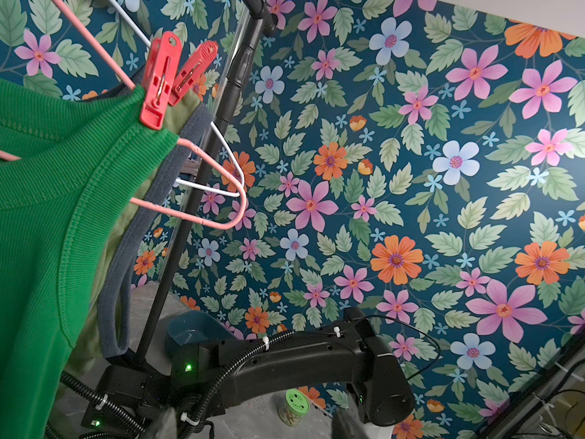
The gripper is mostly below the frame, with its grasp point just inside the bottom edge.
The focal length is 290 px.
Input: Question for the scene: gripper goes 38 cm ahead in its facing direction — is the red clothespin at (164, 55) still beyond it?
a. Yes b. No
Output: b
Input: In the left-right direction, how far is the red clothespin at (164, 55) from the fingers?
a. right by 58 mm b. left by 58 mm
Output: b
